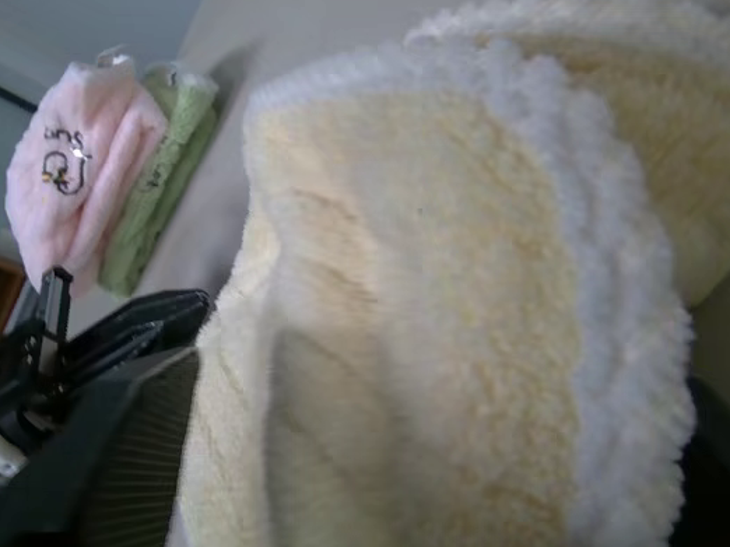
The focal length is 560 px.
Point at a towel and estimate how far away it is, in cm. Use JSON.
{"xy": [185, 95], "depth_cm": 37.3}
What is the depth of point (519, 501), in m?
0.061
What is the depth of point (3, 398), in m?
0.225
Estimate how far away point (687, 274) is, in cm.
7.7
